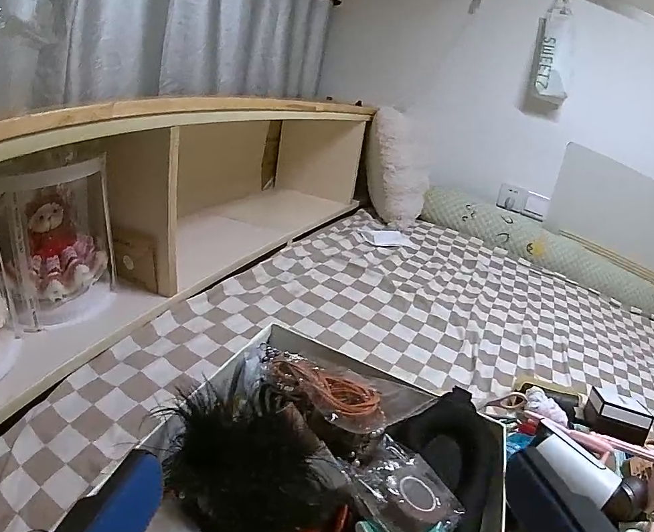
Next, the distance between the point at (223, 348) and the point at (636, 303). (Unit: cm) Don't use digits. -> One hundred twenty-two centimetres.
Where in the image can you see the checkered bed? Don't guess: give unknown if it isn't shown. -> (468, 304)
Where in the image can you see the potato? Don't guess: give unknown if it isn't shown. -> unknown
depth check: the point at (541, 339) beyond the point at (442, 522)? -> Yep.
